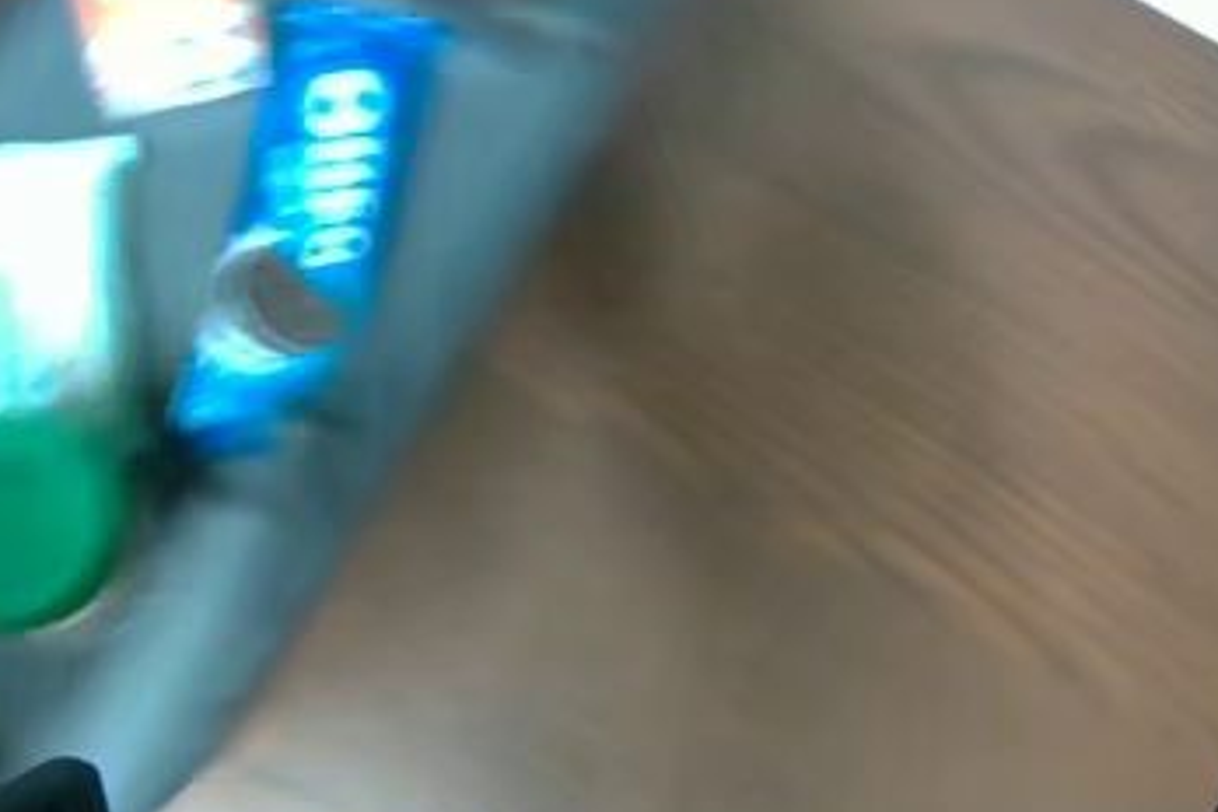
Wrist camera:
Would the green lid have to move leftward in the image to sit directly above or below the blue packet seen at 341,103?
no

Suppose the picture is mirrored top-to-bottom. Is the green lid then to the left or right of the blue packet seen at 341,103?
left

